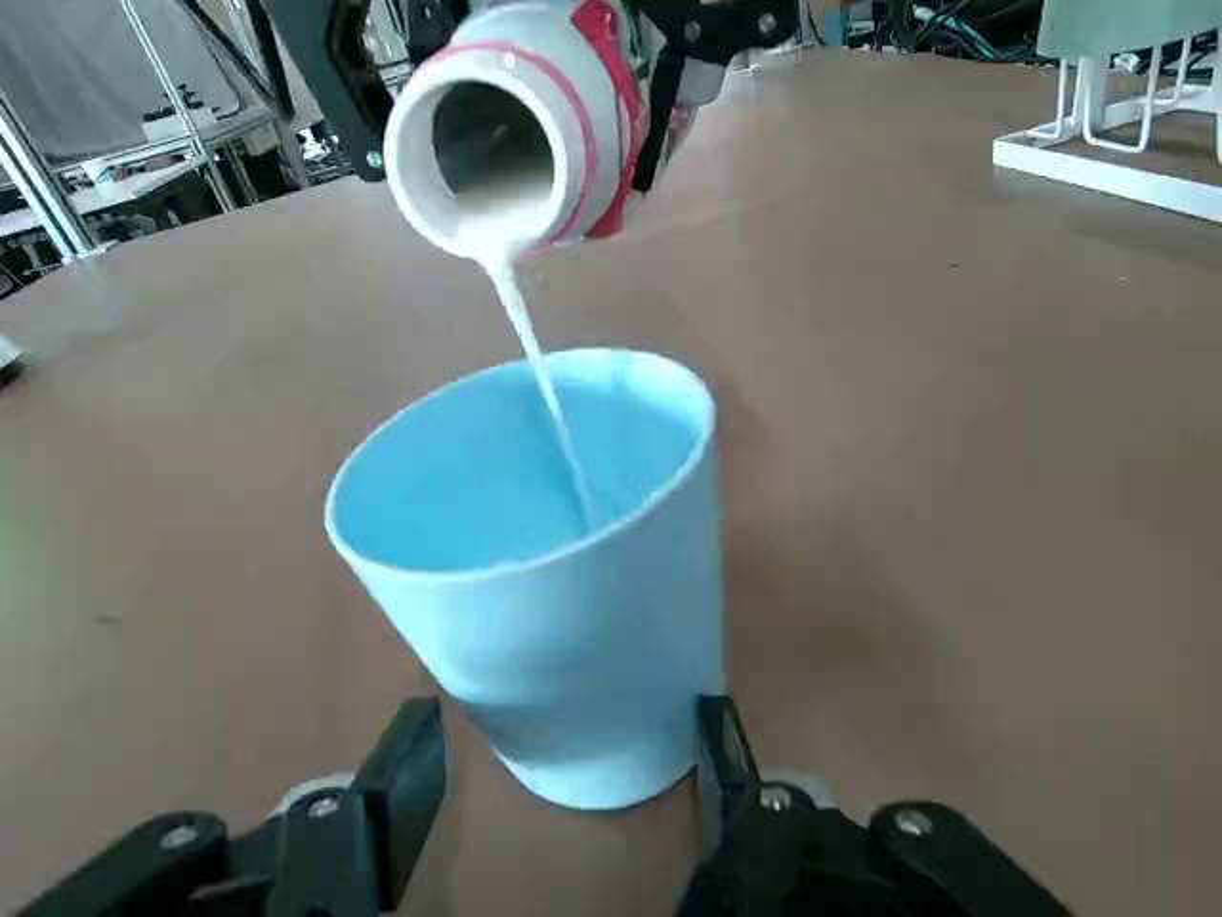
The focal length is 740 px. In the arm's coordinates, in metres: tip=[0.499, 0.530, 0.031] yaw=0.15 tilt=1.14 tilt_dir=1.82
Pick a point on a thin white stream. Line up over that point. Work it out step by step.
Thin white stream: at (545, 384)
Spot straight below the gripper: (602, 795)
Error right in the image ≈ 0.006 m (measured parallel to the ground, though from here the point appears left of the landing spot)
Error up in the image ≈ 0.046 m
Image right, in the arm's axes = (cos(yaw), sin(yaw)) = (cos(0.15), sin(0.15)) = (0.989, 0.149)
Image up, in the arm's axes = (-sin(yaw), cos(yaw)) = (-0.149, 0.989)
Move = error right × image right + error up × image up = 0.006 × (0.989, 0.149) + 0.046 × (-0.149, 0.989) = (-0.001, 0.046) m
Target = tip + move = (0.499, 0.530) + (-0.001, 0.046) = (0.498, 0.576) m
Distance to move = √((-0.001)² + 0.046²) = 0.046 m
Already lined up (within 0.02 m)? 0.046 ≥ 0.02, so no
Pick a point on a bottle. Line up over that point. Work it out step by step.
Bottle: at (516, 146)
Spot straight below the gripper: (602, 795)
Error right in the image ≈ 0.012 m (measured parallel to the ground, though from here the point appears left of the landing spot)
Error up in the image ≈ 0.058 m
Image right, in the arm's axes = (cos(yaw), sin(yaw)) = (cos(0.15), sin(0.15)) = (0.989, 0.149)
Image up, in the arm's axes = (-sin(yaw), cos(yaw)) = (-0.149, 0.989)
Move = error right × image right + error up × image up = 0.012 × (0.989, 0.149) + 0.058 × (-0.149, 0.989) = (0.003, 0.059) m
Target = tip + move = (0.499, 0.530) + (0.003, 0.059) = (0.502, 0.589) m
Distance to move = √(0.003² + 0.059²) = 0.059 m
Already lined up (within 0.02 m)? 0.059 ≥ 0.02, so no
